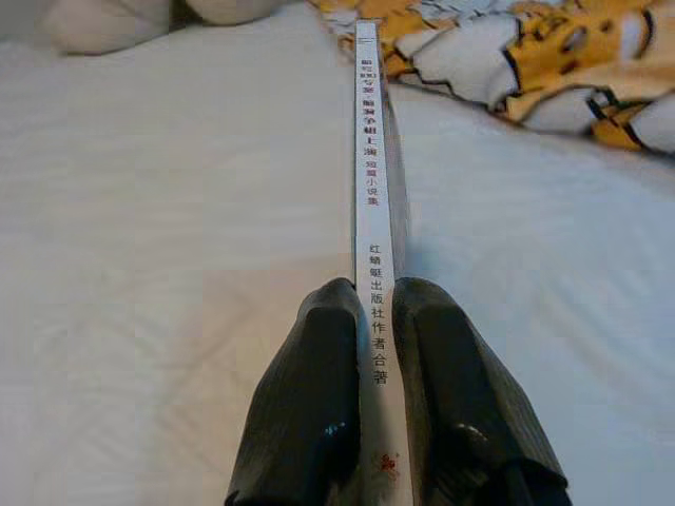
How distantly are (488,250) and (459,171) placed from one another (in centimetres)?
10.6

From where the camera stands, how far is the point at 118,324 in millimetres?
295

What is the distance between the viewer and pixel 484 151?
0.399 metres

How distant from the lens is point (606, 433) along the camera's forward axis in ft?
0.664

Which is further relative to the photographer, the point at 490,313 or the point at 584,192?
the point at 584,192

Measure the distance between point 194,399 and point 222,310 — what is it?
0.066 metres

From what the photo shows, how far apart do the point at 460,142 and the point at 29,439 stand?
1.313 feet

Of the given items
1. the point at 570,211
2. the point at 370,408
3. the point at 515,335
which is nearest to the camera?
the point at 370,408

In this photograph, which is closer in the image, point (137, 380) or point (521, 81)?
point (137, 380)

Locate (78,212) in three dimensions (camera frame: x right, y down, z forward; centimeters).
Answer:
(-25.5, -4.2, 41.7)

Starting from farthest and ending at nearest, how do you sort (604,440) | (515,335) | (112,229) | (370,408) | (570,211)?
(112,229) > (570,211) > (515,335) > (604,440) > (370,408)

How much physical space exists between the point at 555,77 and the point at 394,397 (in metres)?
0.418

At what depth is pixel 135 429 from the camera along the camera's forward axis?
23.5 centimetres

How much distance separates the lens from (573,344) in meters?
0.238

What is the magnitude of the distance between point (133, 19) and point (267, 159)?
648 mm

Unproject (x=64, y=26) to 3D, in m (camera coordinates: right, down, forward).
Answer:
(-0.558, -0.465, 0.866)

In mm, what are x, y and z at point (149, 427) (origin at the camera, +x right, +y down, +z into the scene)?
(-105, 94, 235)

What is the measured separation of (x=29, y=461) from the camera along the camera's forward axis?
22.9 centimetres

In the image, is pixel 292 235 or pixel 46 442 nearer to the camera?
pixel 46 442

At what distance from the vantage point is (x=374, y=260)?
4.17 inches

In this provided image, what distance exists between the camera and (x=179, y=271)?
0.330 m

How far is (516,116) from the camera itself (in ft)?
1.385

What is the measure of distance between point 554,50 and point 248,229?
33.1 centimetres
